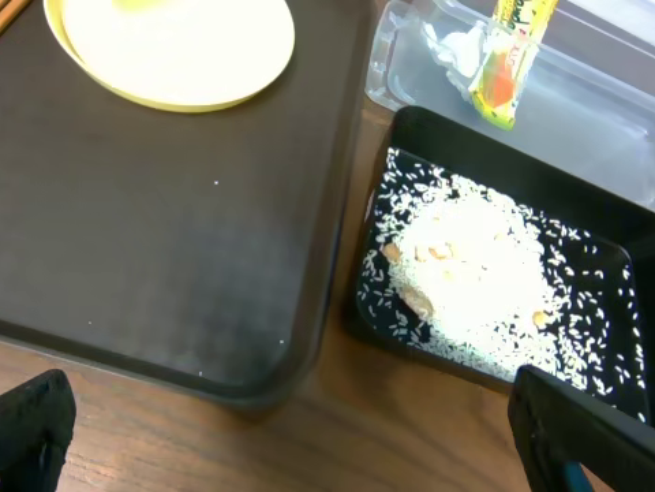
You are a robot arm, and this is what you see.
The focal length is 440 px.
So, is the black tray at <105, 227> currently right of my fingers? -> No
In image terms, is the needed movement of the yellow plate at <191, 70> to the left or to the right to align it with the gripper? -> Right
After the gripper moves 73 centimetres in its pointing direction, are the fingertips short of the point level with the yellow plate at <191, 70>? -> No
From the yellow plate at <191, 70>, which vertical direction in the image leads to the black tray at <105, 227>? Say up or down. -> Down
